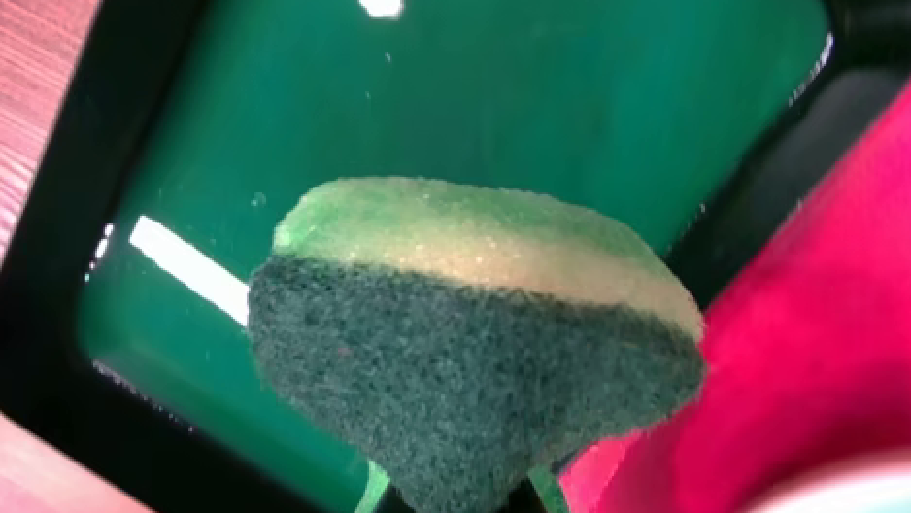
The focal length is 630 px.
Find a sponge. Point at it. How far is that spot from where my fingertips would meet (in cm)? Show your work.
Where the fingertips would meet: at (457, 486), depth ≈ 9.5 cm
Sponge: at (476, 327), depth ≈ 6.5 cm
Forward = object depth - fingertip depth = 6.5 - 9.5 = -3.0 cm
Right of the fingertips ≈ 0.2 cm
Down from the fingertips ≈ -2.7 cm
Total distance = sqrt(forward^2 + right^2 + down^2) = sqrt((-3.0)^2 + 0.2^2 + (-2.7)^2) = 4.0 cm
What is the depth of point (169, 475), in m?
0.244
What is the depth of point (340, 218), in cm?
6.9
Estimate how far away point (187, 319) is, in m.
0.246
